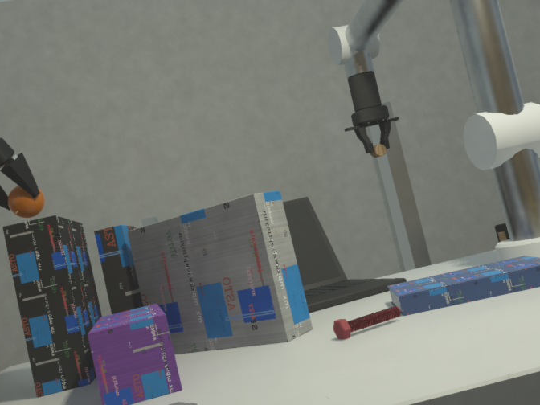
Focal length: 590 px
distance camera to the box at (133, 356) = 518 mm
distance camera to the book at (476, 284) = 640 mm
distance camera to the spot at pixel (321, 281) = 1078 mm
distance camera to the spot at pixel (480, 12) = 819 mm
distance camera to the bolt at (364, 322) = 601 mm
